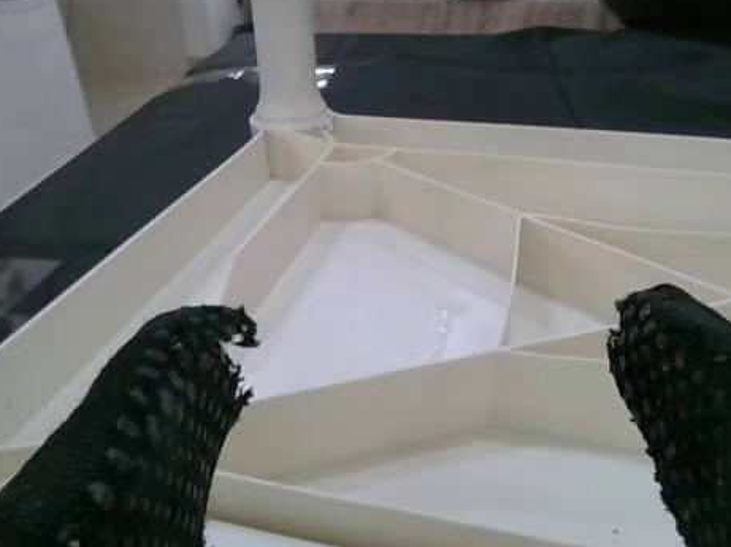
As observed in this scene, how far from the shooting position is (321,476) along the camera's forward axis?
18.6 cm

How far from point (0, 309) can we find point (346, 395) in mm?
194

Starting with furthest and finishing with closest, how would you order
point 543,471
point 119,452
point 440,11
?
point 440,11, point 543,471, point 119,452

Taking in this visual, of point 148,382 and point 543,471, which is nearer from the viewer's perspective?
point 148,382

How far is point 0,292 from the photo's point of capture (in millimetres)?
308

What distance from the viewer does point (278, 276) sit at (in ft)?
0.942

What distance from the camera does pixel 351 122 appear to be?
381 mm

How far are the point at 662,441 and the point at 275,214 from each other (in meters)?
0.227

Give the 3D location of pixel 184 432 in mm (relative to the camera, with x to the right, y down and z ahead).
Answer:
(-22, 19, 77)

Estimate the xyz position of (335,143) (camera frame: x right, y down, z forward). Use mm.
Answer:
(-17, -73, 360)

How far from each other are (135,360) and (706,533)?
0.236 feet

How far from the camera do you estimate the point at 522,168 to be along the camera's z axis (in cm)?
32.3

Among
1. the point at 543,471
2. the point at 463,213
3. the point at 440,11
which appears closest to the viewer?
the point at 543,471

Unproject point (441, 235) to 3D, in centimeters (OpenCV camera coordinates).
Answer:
(3.7, -1.9, 30.8)

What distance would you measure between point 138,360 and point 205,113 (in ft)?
1.595

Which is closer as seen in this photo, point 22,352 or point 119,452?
point 119,452

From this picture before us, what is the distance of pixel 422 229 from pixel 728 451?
248mm

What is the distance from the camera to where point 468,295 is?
0.273m

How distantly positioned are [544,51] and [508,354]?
23.12 inches

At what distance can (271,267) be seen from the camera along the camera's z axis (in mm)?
283

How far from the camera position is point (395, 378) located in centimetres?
19.2

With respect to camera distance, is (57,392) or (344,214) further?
(344,214)

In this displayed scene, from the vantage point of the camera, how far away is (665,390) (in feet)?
0.277
